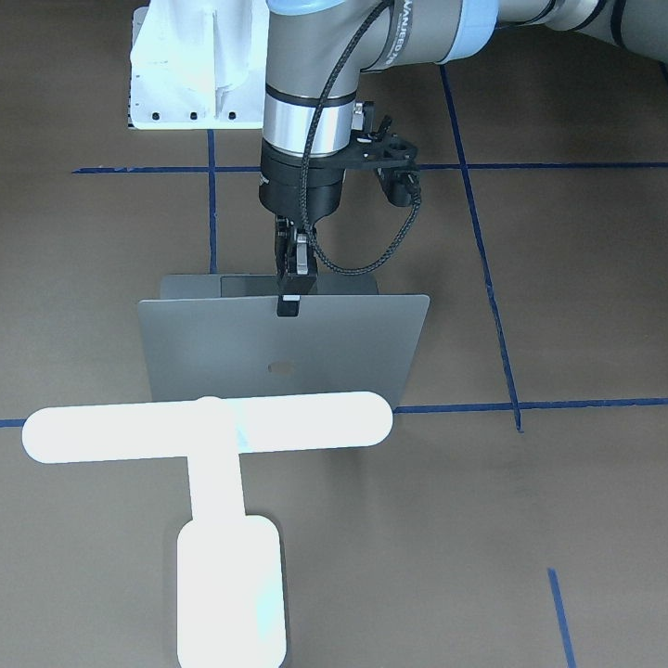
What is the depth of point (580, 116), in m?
1.075
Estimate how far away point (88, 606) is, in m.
0.738
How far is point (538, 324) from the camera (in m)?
0.915
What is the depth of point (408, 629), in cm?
74.3
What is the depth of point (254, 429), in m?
0.480
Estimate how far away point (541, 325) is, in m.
0.914
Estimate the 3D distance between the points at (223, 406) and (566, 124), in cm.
90.1
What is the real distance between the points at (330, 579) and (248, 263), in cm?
44.2
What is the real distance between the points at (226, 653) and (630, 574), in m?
0.599
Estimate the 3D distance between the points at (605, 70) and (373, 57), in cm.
85.8
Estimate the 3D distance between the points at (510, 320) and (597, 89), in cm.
50.3
